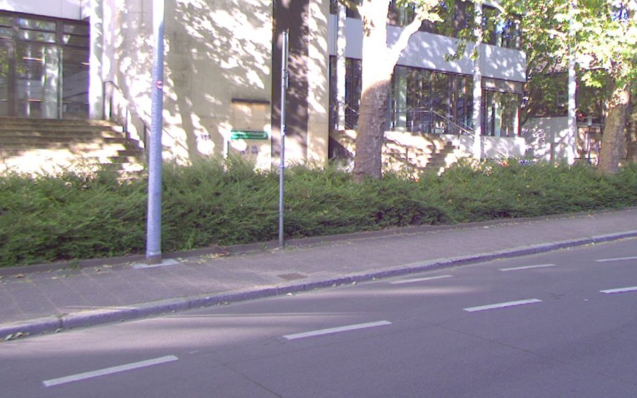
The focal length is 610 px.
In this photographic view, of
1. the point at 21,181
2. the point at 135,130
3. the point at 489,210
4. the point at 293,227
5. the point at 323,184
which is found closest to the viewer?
the point at 21,181

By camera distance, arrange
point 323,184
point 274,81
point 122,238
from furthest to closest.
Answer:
point 274,81
point 323,184
point 122,238

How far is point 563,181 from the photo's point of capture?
15204 mm

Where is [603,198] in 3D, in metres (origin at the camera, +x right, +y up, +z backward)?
(7.37, 0.01, -15.26)

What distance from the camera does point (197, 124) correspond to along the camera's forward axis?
56.6ft

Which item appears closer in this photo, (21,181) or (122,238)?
(122,238)

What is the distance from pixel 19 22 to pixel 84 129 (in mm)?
10122

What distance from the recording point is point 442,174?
45.7 ft

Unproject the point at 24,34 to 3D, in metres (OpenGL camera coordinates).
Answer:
(-11.14, 6.07, -23.70)

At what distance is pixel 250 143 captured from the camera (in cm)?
1826

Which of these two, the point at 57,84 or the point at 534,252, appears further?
the point at 57,84

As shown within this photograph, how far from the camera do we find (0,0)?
18560 millimetres

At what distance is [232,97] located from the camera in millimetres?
17807

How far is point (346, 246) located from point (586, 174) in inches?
378

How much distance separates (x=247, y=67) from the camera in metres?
18.0

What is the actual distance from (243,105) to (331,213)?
868cm

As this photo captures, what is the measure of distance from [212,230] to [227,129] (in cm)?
898

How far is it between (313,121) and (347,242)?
10.1 m

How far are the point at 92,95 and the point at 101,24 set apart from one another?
72.9 inches

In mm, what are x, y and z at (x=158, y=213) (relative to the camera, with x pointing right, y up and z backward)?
(-2193, -182, -8662)

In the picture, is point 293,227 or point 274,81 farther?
point 274,81

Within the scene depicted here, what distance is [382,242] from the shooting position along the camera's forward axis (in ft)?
32.7

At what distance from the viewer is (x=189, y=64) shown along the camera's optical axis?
55.7 ft
